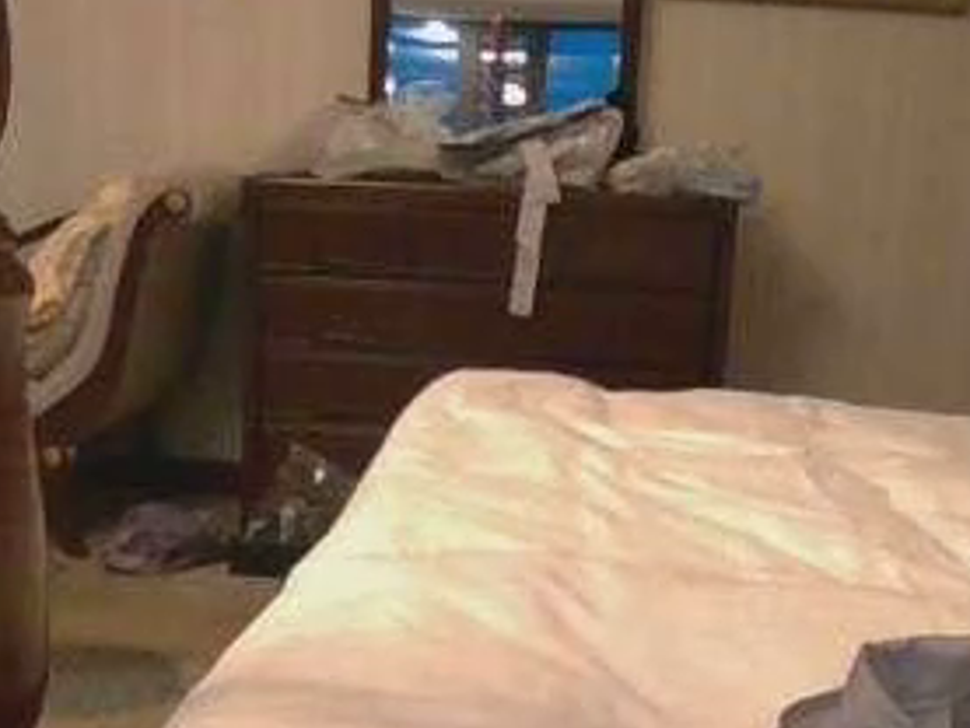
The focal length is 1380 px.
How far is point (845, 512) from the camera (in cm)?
118.9
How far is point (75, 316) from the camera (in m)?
3.172
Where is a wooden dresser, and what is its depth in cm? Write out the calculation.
Pixel: (379, 278)
Edges: (250, 337), (726, 337)
Size in the image = 726 - 250 = 476 px
Real size ≈ 115.7 cm
Depth = focal length · real size / size in the image = 1380 · 115.7 / 476 = 335.4 cm
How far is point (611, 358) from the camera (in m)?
3.333
